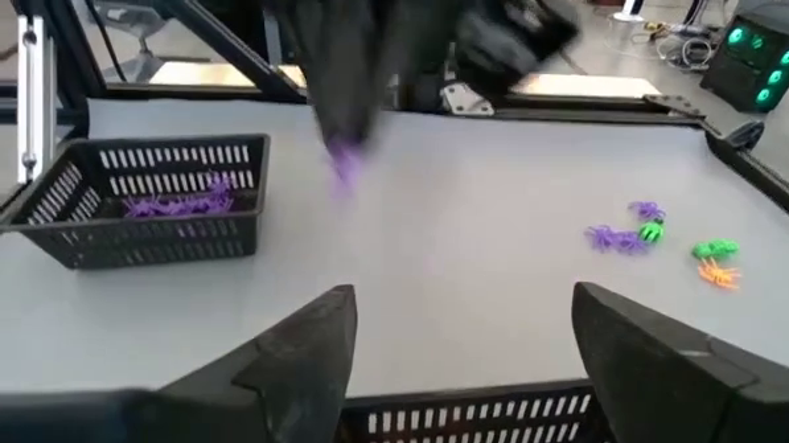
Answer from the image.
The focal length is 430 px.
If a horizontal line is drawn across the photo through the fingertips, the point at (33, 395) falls below it.
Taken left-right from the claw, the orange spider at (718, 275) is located 9.4 inches right.
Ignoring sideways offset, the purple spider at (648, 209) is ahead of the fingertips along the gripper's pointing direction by 12.1 inches.
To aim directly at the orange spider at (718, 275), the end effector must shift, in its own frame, down.
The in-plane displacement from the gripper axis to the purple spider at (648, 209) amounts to 8.3 inches right and 2.7 inches down.
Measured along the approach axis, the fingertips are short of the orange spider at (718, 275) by 9.1 inches.
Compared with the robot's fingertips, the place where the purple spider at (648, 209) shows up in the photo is higher.
